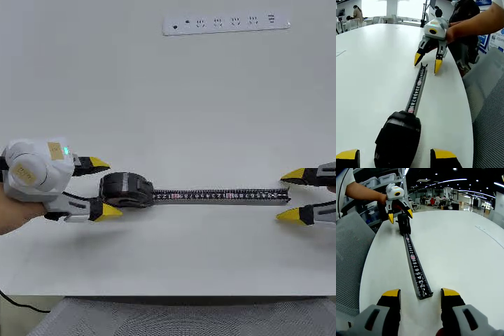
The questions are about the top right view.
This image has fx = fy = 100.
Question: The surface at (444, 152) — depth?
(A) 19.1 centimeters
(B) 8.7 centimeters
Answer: (B) 8.7 centimeters

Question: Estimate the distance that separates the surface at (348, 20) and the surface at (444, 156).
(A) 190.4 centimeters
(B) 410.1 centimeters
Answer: (B) 410.1 centimeters

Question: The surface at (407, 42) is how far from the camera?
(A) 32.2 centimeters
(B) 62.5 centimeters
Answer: (B) 62.5 centimeters

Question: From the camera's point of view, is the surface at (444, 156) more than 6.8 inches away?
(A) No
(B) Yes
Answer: (A) No

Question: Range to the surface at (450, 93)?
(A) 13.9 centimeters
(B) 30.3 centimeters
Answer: (B) 30.3 centimeters

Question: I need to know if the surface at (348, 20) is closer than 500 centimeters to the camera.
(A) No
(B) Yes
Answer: (B) Yes

